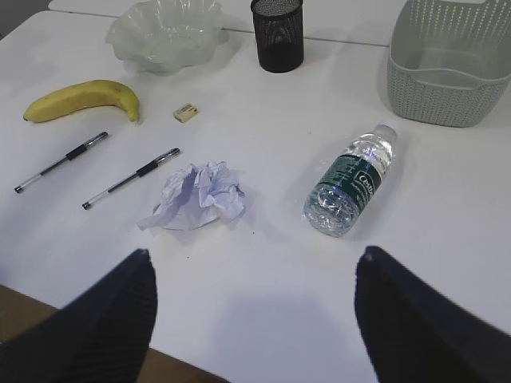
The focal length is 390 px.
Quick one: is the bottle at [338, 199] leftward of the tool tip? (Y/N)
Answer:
N
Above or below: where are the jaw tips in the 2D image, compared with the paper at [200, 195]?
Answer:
below
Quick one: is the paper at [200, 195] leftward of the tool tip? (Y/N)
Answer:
Y
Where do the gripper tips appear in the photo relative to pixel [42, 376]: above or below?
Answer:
above
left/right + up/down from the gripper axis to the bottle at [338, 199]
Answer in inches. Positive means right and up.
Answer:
(3.8, -5.0)
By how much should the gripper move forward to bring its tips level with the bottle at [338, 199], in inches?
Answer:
10.8
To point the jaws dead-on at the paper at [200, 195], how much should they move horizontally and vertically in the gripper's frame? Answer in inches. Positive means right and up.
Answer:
(-2.1, -4.9)
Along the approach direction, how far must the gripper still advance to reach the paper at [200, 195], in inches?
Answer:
11.3
